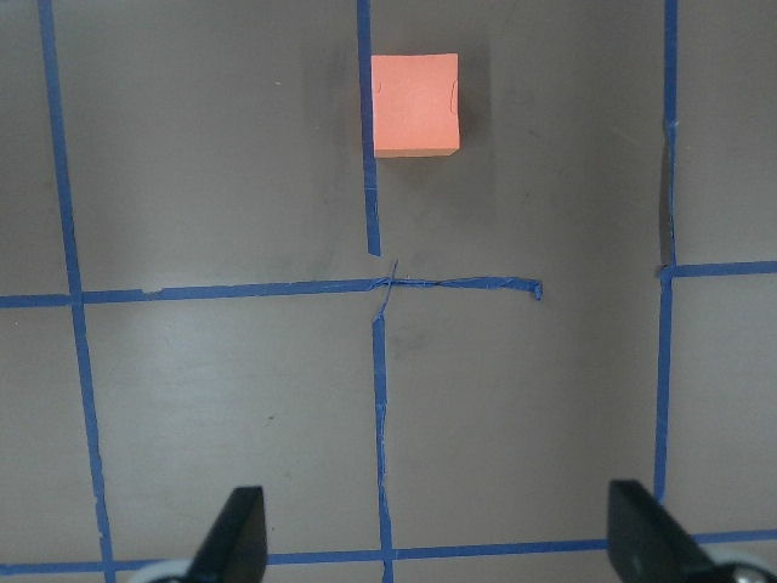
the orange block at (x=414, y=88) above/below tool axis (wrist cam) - 6.9 inches up
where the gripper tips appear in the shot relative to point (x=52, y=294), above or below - below
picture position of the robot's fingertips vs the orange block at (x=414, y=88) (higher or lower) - lower
